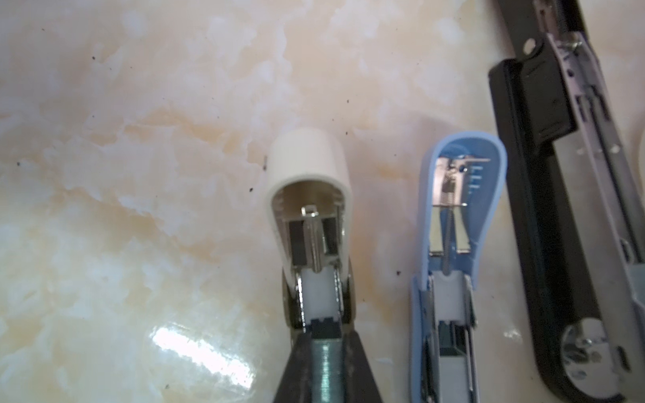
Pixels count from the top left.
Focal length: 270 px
**Question:** Let me know the depth of the spot at pixel [64, 143]. In mm, please. Digits only.
**Answer:** 134

**Question:** Quick one: depth of the spot at pixel [267, 61]? In mm, please. Digits only.
**Answer:** 143

**Question:** Which of the two, the spot at pixel [254, 47] or the spot at pixel [106, 346], is further from the camera?
**Answer:** spot at pixel [254, 47]

**Question:** Tell me the distance from the viewpoint to the spot at pixel [518, 41]. In mm, please. Digits only.
**Answer:** 127

**Question:** Estimate the distance between the camera and the spot at pixel [543, 28]. In mm, please. Digits only.
**Answer:** 117

**Question:** Range to the spot at pixel [532, 190]? In mm, please. Digits only.
**Answer:** 124

